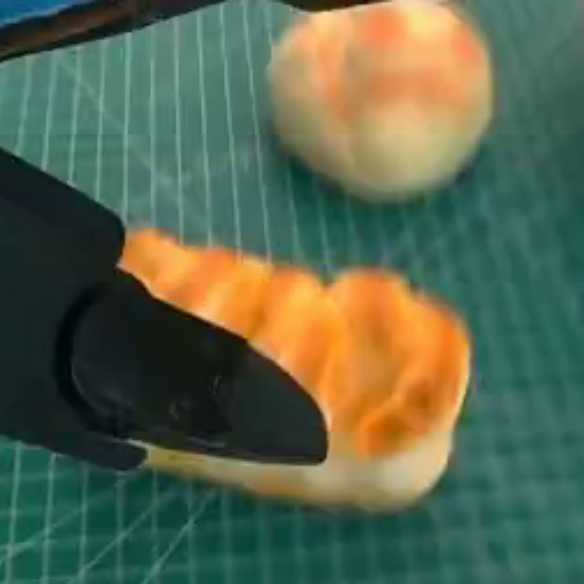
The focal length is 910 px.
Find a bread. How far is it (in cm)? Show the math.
Location: (381, 86)
Edges: (271, 119), (489, 85)
Size in the image = sqrt((489 - 271)**2 + (119 - 85)**2) = 221 px
Physical size ~ 7.4 cm
Depth = focal length * physical size / size in the image = 910 * 7.4 / 221 = 30.5 cm
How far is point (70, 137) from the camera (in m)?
0.34
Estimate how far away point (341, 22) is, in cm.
31.2
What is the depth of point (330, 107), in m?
0.30
